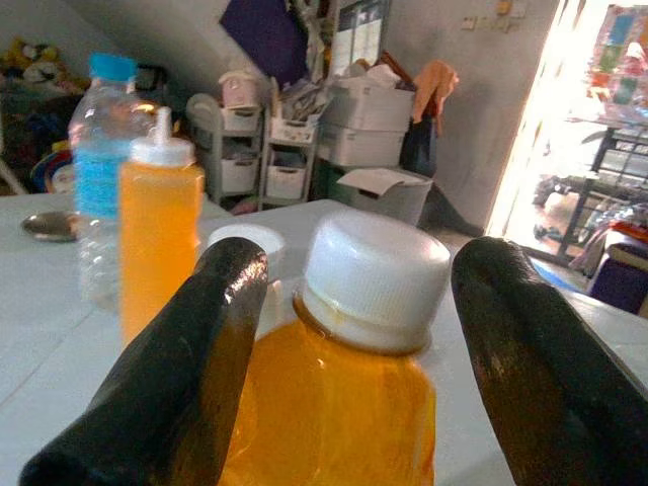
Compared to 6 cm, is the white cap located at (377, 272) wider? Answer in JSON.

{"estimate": false}

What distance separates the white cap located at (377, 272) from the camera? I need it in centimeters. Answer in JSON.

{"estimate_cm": 8.0}

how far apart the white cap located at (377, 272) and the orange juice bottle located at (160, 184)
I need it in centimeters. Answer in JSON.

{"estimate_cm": 22.1}

